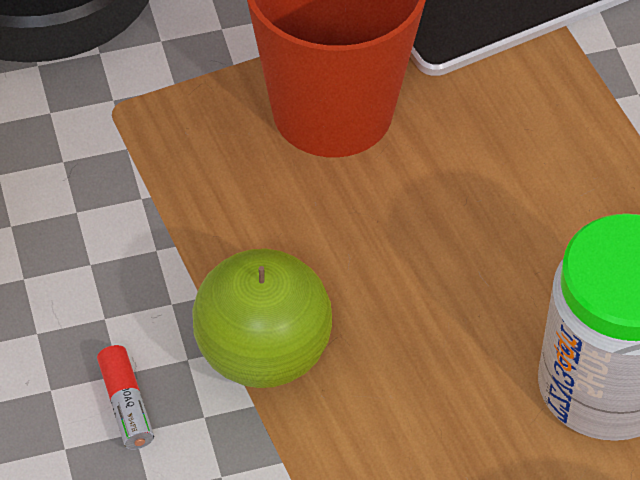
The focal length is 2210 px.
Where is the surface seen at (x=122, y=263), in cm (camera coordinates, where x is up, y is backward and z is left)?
(-1.1, -107.8, 9.6)

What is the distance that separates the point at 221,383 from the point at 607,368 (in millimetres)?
186

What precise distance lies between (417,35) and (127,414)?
0.900 feet

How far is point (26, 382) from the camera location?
103.7cm

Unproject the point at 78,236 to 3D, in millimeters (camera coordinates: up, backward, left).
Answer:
(2, -1087, 119)

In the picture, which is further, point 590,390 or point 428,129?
point 428,129

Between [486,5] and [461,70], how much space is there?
0.136ft

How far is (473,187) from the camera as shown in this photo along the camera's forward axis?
1108mm

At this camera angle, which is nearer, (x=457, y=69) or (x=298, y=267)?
(x=298, y=267)

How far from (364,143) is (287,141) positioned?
40 mm

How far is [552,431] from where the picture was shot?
102.5 cm

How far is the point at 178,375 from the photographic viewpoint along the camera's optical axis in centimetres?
104.1

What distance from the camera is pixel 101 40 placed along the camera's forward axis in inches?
45.39

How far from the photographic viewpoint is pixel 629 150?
44.22 inches

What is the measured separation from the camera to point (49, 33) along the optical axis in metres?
1.13

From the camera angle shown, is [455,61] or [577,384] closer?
[577,384]

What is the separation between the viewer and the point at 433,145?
112.4cm
